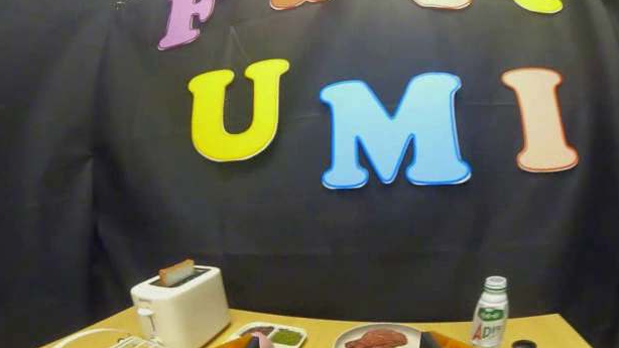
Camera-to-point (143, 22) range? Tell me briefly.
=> Looking through the camera, point (143, 22) is about 97.1cm away.
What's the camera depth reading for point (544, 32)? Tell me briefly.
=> Seen from the camera, point (544, 32) lies at a depth of 62.4cm.
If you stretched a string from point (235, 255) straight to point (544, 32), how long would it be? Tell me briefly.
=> The actual distance between point (235, 255) and point (544, 32) is close to 106.4cm.
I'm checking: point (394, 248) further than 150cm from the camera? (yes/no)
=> No
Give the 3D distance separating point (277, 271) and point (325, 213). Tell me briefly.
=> Point (277, 271) and point (325, 213) sit about 21.1cm from each other.
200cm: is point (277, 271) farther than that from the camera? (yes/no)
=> No
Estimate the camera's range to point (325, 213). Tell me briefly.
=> The z-distance from the camera to point (325, 213) is 76.7cm.
